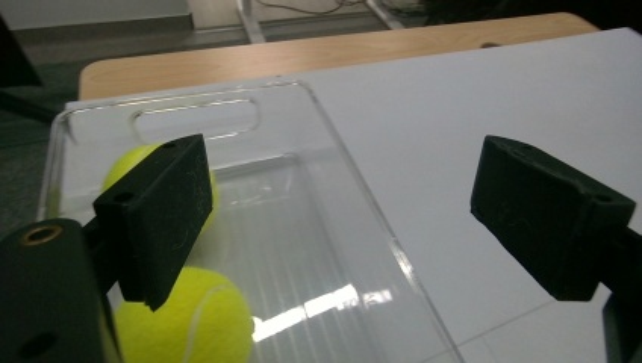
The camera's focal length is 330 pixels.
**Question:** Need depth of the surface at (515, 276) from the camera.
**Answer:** 24.3 centimeters

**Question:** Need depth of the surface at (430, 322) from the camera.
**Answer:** 14.6 centimeters

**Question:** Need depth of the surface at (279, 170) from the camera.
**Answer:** 27.7 centimeters

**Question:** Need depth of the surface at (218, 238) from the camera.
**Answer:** 23.2 centimeters

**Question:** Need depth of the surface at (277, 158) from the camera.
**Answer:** 28.5 centimeters

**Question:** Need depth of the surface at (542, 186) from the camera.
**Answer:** 7.5 centimeters

